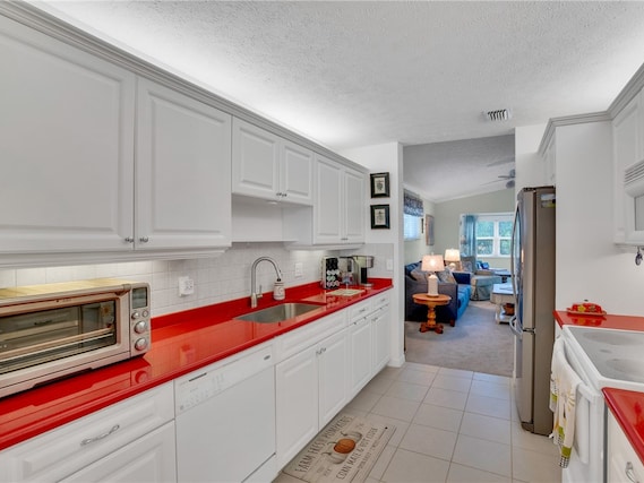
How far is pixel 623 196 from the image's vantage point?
6.36 ft

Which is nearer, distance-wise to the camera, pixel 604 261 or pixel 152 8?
pixel 152 8

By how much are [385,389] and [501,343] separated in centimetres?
216

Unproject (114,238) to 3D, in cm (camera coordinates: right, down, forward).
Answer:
(-84, -1, 143)

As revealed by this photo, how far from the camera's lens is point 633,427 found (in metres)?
0.98

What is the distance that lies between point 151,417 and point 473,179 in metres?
6.72

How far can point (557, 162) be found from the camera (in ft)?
7.60

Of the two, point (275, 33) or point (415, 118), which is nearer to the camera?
point (275, 33)

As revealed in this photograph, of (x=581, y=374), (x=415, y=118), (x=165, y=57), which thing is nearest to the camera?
(x=581, y=374)

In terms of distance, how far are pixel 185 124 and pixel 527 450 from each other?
2.89 metres

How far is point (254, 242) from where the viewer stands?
270cm

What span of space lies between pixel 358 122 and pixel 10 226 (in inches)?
101

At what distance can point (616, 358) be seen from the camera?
150 centimetres

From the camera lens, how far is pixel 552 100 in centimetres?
250

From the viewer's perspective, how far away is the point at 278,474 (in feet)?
6.64

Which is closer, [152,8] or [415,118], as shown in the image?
[152,8]

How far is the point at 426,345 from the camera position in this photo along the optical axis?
434cm

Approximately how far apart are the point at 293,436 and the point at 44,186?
1.81 meters

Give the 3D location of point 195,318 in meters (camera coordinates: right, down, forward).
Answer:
(-0.80, 0.49, 2.19)

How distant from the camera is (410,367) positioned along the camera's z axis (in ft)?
12.0

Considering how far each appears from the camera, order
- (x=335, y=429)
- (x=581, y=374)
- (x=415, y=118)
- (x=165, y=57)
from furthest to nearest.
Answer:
1. (x=415, y=118)
2. (x=335, y=429)
3. (x=165, y=57)
4. (x=581, y=374)

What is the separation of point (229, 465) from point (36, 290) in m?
1.12

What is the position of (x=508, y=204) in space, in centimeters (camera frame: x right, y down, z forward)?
(479, -96, 858)
